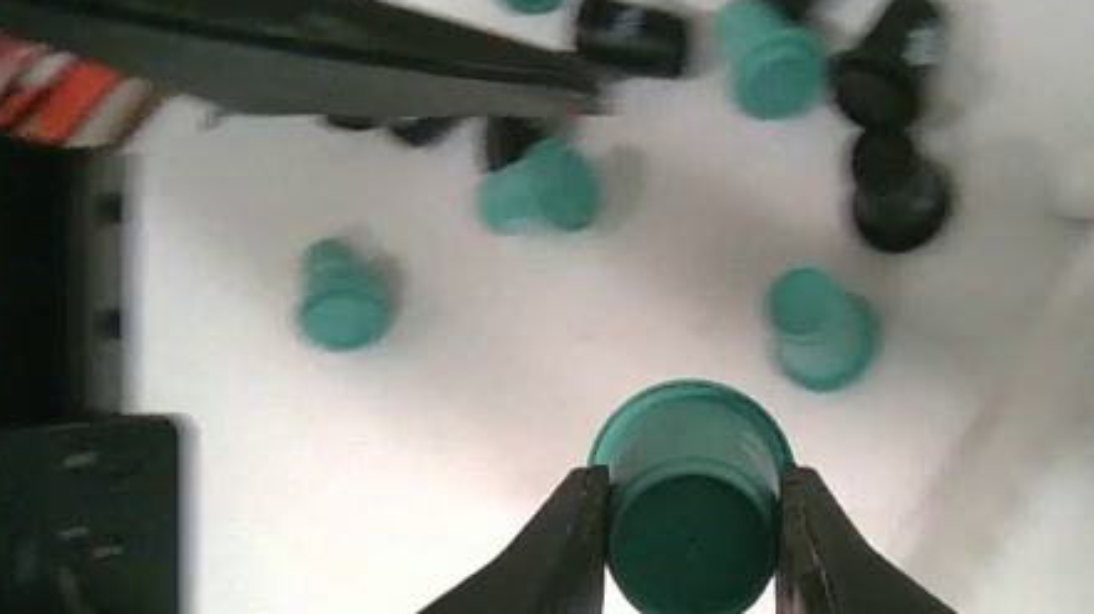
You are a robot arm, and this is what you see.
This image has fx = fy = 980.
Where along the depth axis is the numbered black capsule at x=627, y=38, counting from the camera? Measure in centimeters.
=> 37.5 cm
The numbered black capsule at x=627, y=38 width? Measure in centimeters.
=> 2.5 cm
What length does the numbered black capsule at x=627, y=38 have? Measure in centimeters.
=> 4.6 cm
